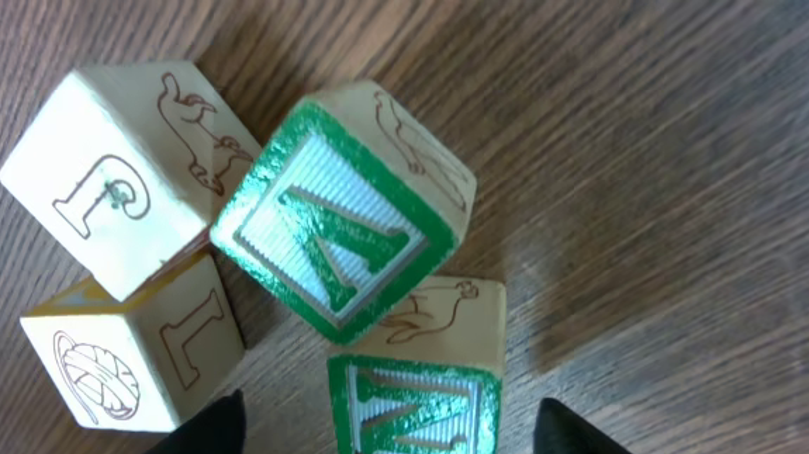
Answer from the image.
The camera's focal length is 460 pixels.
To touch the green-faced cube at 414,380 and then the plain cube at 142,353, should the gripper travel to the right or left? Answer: left
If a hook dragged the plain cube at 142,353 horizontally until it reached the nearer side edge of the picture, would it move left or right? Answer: left
